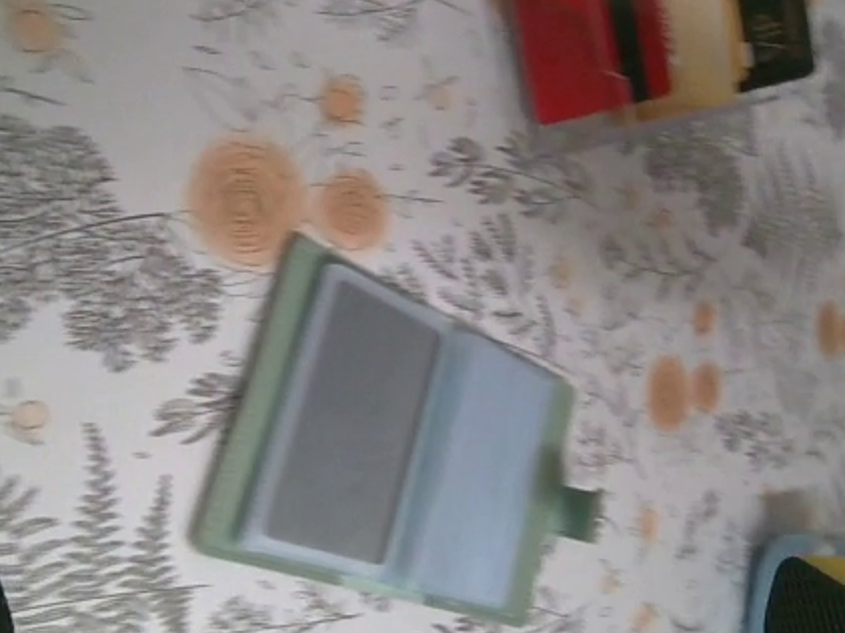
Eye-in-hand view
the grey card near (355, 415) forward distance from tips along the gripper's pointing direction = 151 mm.
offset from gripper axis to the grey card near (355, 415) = Left by 8 mm / down by 74 mm.
